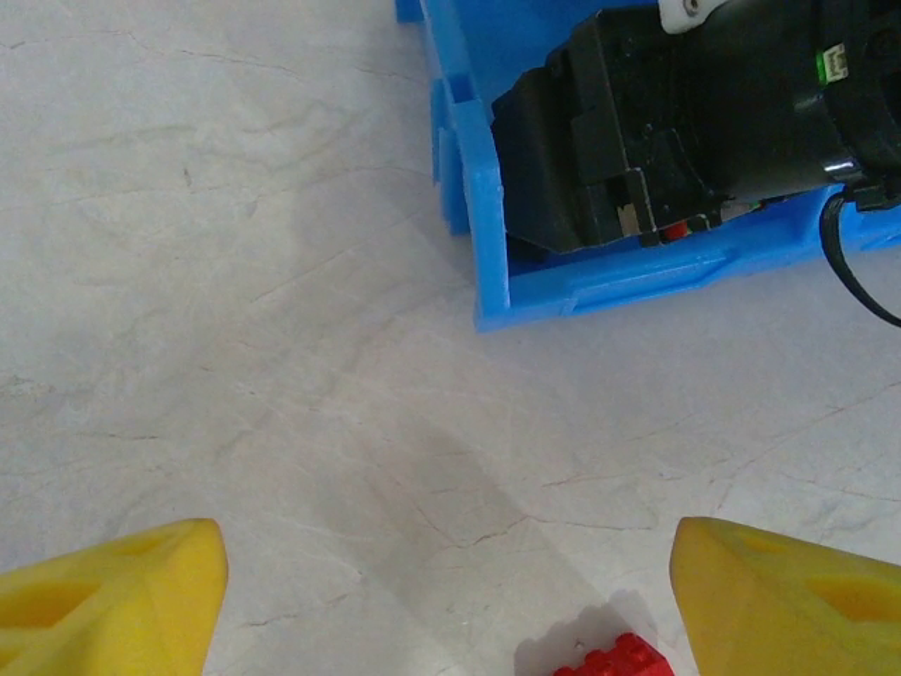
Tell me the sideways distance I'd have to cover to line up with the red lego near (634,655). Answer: 7.9 cm right.
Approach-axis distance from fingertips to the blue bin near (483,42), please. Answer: Roughly 29.2 cm.
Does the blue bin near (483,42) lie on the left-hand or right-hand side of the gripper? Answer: Easy: right.
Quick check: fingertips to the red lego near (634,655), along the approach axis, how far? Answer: Around 7.8 cm to go.
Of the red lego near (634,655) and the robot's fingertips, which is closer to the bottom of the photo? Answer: The red lego near (634,655) is nearer the bottom of the photo than the robot's fingertips.
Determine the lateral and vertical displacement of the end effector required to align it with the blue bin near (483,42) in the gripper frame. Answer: Go 2.4 cm right and 8.7 cm up.
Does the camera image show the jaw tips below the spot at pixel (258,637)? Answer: No.
